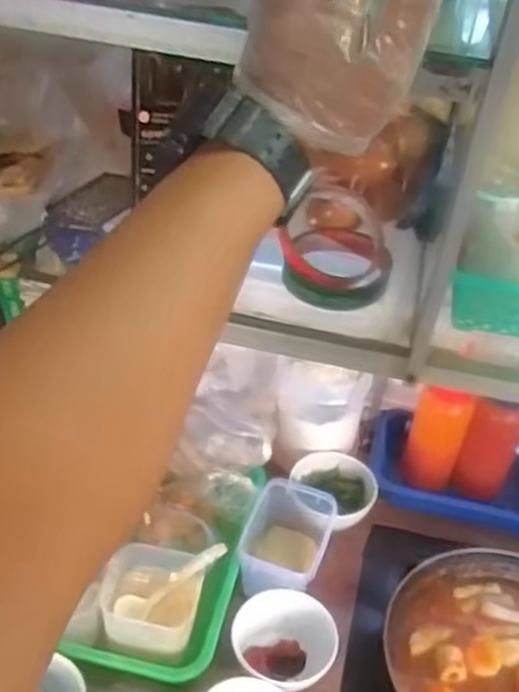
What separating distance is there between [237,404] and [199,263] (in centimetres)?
54.1

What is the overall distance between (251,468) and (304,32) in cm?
53.9

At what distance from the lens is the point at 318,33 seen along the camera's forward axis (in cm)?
36.7

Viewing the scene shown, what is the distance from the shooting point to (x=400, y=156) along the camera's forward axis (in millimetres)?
634

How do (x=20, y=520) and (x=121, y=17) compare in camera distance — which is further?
(x=121, y=17)

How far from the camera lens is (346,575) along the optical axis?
2.700 feet

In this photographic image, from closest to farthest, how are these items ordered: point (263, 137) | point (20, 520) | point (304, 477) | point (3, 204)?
point (20, 520) < point (263, 137) < point (3, 204) < point (304, 477)

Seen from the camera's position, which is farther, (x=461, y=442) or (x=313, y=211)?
(x=461, y=442)

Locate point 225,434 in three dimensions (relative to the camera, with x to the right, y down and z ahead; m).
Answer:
(-0.036, 0.096, 0.843)

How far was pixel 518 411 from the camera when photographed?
84.5 cm

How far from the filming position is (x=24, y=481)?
26.6 cm

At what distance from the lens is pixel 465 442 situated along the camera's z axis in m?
0.88

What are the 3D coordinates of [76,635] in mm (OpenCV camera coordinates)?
(-163, 259, 695)

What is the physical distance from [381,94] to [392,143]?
27.3 centimetres

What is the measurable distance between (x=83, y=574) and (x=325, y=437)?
61.0 cm

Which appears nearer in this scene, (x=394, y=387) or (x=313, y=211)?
(x=313, y=211)

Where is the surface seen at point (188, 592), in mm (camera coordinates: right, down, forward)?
(-64, 222, 704)

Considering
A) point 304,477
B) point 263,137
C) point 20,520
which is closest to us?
point 20,520

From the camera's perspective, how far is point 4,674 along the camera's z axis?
0.798 ft

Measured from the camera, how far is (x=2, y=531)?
0.835ft

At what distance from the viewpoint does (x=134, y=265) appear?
31.5 cm

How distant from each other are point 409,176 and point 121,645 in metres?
0.47

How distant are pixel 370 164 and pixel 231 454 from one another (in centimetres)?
35.1
